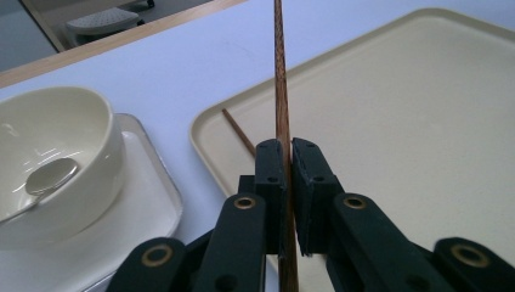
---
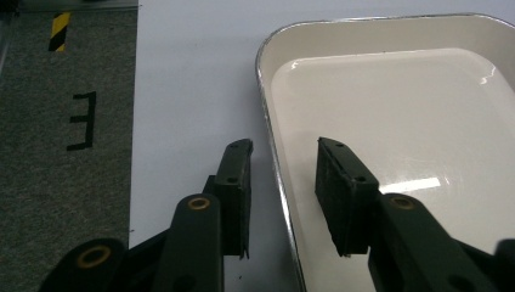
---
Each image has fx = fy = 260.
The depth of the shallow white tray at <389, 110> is 13.3 cm.
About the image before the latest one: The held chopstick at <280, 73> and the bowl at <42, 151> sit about 21.0 cm from each other.
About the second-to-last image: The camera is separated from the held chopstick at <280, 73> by 14.3 cm.
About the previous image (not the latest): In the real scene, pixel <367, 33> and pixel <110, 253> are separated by 35.1 cm, point to point.
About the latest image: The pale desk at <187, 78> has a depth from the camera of 13.3 cm.
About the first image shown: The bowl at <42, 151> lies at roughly 21.7 cm from the camera.
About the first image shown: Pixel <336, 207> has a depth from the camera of 6.9 cm.
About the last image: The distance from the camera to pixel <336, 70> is 14.2 cm.
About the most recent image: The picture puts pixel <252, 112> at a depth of 12.7 cm.
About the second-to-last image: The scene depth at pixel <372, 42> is 32.9 cm.
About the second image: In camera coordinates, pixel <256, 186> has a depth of 11.2 cm.
